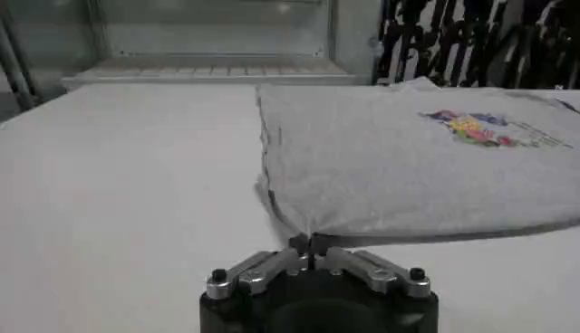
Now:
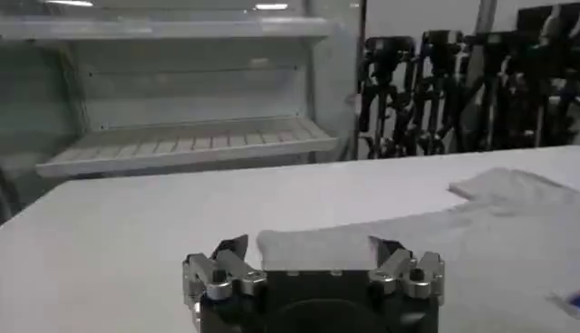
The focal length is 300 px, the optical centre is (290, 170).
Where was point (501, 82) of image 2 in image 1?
[538, 33]
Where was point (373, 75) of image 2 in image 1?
[400, 14]
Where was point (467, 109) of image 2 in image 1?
[496, 60]
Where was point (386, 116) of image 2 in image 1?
[408, 56]
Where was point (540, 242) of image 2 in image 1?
[536, 159]
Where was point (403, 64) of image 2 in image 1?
[433, 2]
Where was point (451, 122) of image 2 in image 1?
[476, 75]
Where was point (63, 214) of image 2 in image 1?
[92, 108]
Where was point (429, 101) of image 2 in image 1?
[455, 47]
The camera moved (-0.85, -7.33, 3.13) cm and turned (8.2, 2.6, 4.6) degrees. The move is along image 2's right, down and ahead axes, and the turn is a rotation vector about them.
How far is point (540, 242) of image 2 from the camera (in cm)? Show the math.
Same point in image 1: (536, 159)
Lens distortion: small
Without the rotation = (536, 159) rotated by (-8.2, -2.6, -4.6) degrees = (514, 183)
Shift in y = 183 - 242 = -59 px
Pixels from centre = 183 - 170 = 13 px
Depth = (focal length * move down - pixels from centre * move ahead) / shift = (300 * (-7.33) - 13 * 3.13) / (-59) = (-2199 - 40.69) / (-59) = -2239.69 / (-59) = 38.0 cm
